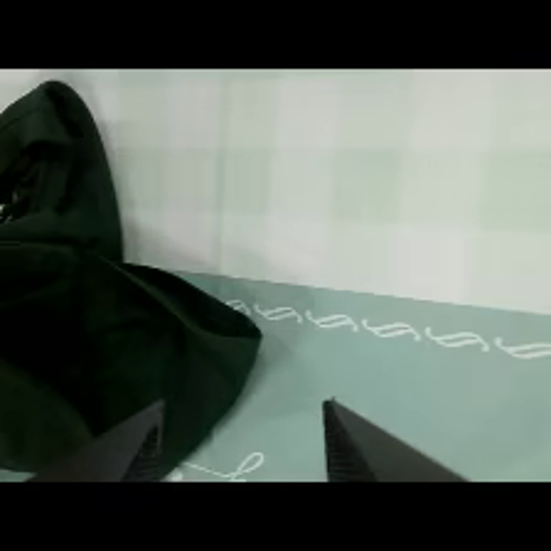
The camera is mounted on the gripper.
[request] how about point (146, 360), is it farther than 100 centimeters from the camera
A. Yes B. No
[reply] B
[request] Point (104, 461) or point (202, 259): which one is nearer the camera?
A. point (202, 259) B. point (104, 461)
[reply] B
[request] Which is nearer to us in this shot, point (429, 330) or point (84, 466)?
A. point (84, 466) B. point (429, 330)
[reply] A
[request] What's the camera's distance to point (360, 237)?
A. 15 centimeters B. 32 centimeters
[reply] B
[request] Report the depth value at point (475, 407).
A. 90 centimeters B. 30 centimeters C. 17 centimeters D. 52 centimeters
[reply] B
